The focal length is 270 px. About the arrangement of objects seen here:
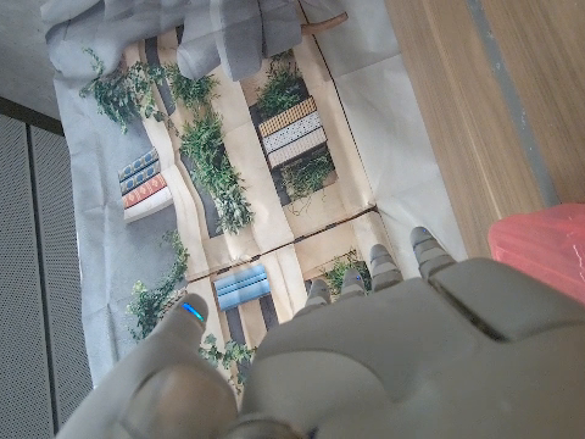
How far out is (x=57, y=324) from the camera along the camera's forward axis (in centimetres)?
126.7

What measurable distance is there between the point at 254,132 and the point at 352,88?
0.223m

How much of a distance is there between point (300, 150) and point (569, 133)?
17.43 inches

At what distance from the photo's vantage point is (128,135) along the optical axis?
2.419 feet

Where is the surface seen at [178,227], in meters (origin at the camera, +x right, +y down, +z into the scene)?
(-0.277, 0.019, 0.670)

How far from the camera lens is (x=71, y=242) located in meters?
1.436

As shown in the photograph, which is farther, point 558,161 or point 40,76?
point 40,76

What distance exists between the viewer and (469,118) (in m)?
0.315

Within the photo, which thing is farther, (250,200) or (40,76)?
(40,76)

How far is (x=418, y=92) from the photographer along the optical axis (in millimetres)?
492

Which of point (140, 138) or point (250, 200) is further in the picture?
point (140, 138)

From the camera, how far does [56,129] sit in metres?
1.571

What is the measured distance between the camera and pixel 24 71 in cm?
128.7

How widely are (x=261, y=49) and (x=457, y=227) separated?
529mm

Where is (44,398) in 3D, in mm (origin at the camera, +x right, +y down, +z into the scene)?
(-1028, 683, 1142)

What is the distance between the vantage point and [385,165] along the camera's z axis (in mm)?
531

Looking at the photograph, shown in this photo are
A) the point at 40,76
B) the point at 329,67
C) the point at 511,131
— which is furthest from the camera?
the point at 40,76

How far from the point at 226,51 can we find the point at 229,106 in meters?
0.115

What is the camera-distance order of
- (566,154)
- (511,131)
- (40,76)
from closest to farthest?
(566,154)
(511,131)
(40,76)

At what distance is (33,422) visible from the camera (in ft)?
3.575

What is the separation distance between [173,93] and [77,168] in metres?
0.405

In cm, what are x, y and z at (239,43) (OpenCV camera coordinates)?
(-11.9, -36.6, 62.8)

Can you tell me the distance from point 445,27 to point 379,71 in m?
0.246
